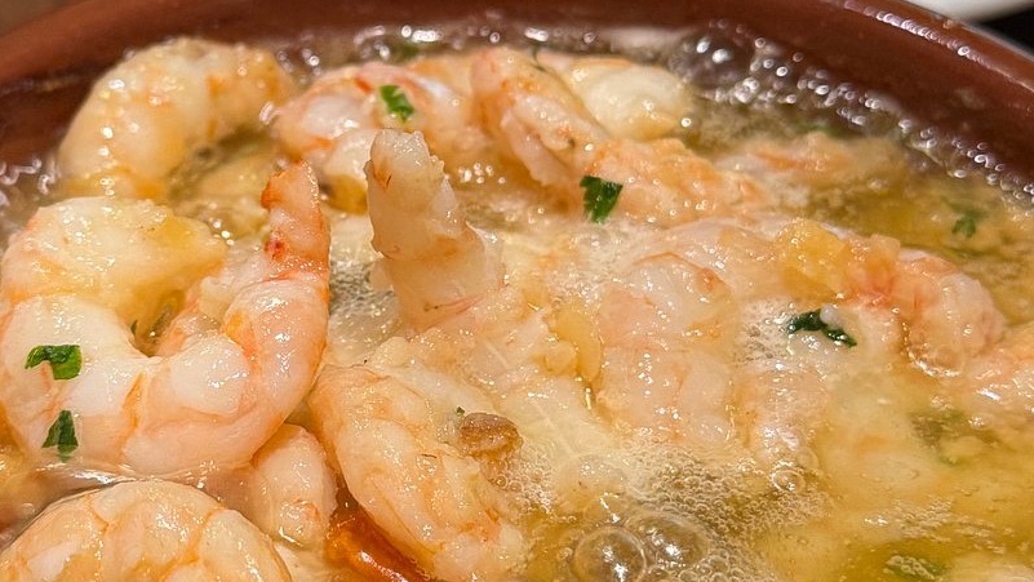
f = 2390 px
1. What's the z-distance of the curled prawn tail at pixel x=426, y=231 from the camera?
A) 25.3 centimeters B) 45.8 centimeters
A) 25.3 centimeters
